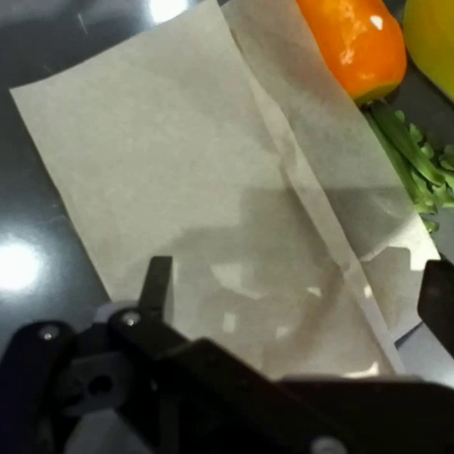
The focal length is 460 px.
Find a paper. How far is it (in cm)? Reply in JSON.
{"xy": [145, 120], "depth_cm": 19.0}
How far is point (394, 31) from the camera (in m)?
0.17
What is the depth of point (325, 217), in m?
0.18
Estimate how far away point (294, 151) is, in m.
0.18
